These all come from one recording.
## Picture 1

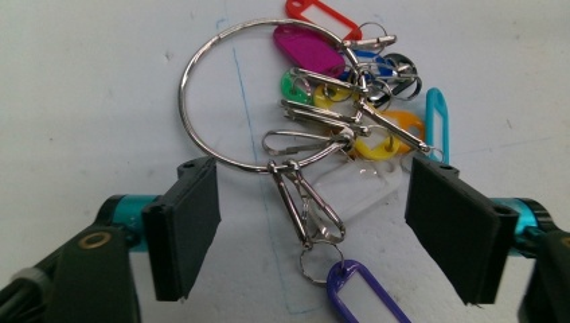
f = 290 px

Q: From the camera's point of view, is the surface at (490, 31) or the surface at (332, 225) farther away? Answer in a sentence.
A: Checking the surface at (332, 225) against the surface at (490, 31), the farther from the camera turns out to be the surface at (490, 31).
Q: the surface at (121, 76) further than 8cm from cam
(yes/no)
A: yes
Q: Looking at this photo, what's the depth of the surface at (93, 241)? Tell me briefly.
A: The surface at (93, 241) lies at roughly 6.1cm from the camera.
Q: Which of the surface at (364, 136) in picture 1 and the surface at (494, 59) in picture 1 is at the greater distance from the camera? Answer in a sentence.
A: As for the surface at (364, 136) in picture 1 and the surface at (494, 59) in picture 1, the farther away is the surface at (494, 59) in picture 1.
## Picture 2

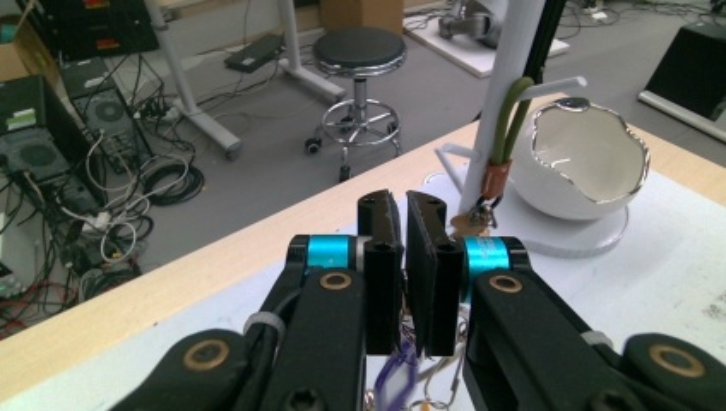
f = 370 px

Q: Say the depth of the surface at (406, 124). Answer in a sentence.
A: The distance between the lens and the surface at (406, 124) is 168.4cm.
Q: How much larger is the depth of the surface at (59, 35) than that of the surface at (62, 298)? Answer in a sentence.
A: The surface at (59, 35) is more remote from the camera than the surface at (62, 298) by 95.8cm.
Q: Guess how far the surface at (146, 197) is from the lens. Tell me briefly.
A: The camera depth at the surface at (146, 197) is 134.7cm.
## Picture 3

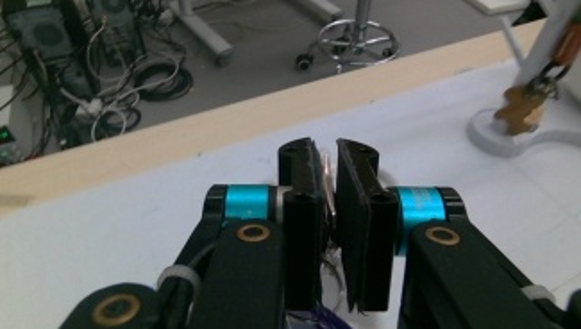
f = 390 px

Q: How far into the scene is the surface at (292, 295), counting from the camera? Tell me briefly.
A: Measured from the camera, the surface at (292, 295) is 8.5cm away.
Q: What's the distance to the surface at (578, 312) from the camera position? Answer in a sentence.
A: The range from the camera to the surface at (578, 312) is 5.4cm.
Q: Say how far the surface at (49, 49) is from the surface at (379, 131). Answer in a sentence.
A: The actual distance between the surface at (49, 49) and the surface at (379, 131) is close to 128.6cm.
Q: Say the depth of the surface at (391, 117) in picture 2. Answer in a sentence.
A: The surface at (391, 117) in picture 2 has a depth from the camera of 162.3cm.
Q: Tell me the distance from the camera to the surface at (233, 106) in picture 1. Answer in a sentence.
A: The surface at (233, 106) in picture 1 appears at a camera distance of 14.1cm.
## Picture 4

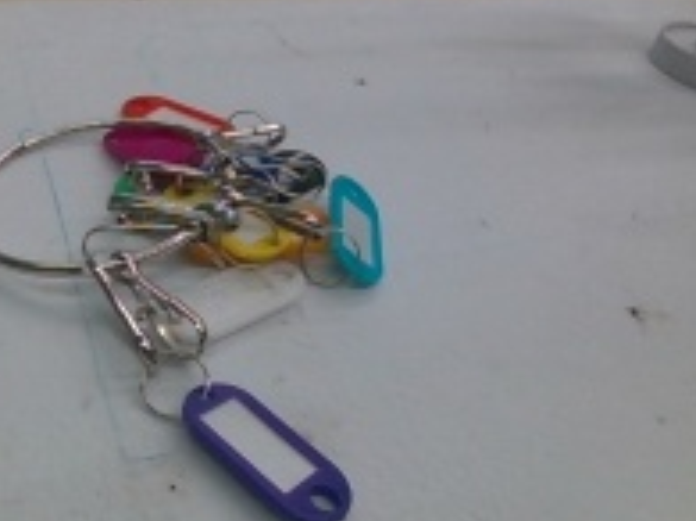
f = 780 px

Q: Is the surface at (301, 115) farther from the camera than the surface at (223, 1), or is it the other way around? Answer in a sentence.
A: In terms of distance to the camera, between the surface at (301, 115) and the surface at (223, 1) the larger belongs to the surface at (223, 1).
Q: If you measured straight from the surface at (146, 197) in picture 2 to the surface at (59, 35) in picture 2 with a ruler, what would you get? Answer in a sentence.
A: As the crow flies, the surface at (146, 197) in picture 2 to the surface at (59, 35) in picture 2 is 143.8cm.
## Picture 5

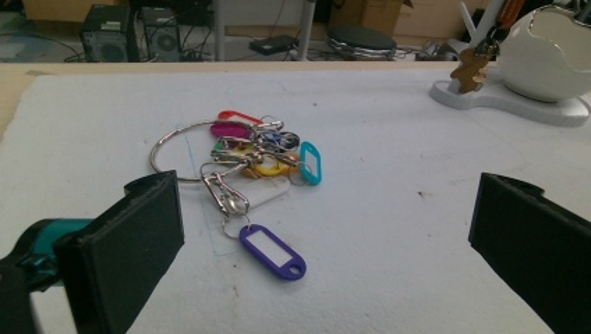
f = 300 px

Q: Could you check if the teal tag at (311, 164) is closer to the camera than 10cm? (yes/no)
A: no
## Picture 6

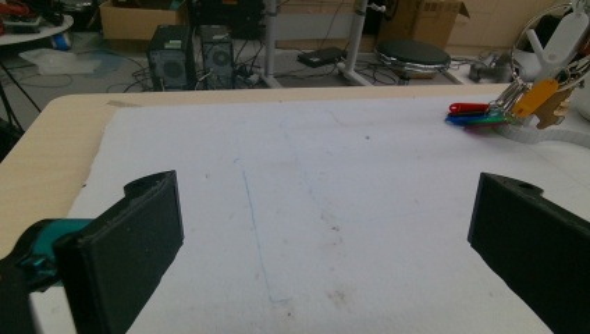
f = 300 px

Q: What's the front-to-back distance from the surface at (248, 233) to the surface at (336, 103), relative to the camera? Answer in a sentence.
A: Behind the surface at (248, 233), at a greater camera distance, sits the surface at (336, 103), by 17.7cm.
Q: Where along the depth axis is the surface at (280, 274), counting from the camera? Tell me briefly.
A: The depth of the surface at (280, 274) is 20.1cm.
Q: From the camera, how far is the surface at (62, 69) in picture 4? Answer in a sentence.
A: The picture puts the surface at (62, 69) in picture 4 at a depth of 31.0cm.
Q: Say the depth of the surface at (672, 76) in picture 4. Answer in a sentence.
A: The camera sees the surface at (672, 76) in picture 4 at a depth of 42.1cm.
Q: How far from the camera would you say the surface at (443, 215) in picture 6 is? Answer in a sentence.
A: In camera coordinates, the surface at (443, 215) in picture 6 has a depth of 25.8cm.
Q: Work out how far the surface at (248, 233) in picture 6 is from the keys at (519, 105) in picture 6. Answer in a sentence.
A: The Euclidean distance from the surface at (248, 233) in picture 6 to the keys at (519, 105) in picture 6 measures 33.7cm.
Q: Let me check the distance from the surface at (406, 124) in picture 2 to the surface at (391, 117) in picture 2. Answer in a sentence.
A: The direct distance between the surface at (406, 124) in picture 2 and the surface at (391, 117) in picture 2 works out to 9.7cm.
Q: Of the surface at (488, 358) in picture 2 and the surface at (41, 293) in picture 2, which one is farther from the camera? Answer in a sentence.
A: Of the surface at (41, 293) in picture 2 and the surface at (488, 358) in picture 2, the more distant from the viewpoint is the surface at (41, 293) in picture 2.
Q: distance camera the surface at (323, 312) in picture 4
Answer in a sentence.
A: The z-distance from the camera to the surface at (323, 312) in picture 4 is 23.5cm.
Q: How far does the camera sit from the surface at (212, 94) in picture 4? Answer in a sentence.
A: Along the camera's viewing axis, the surface at (212, 94) in picture 4 is 31.8cm out.
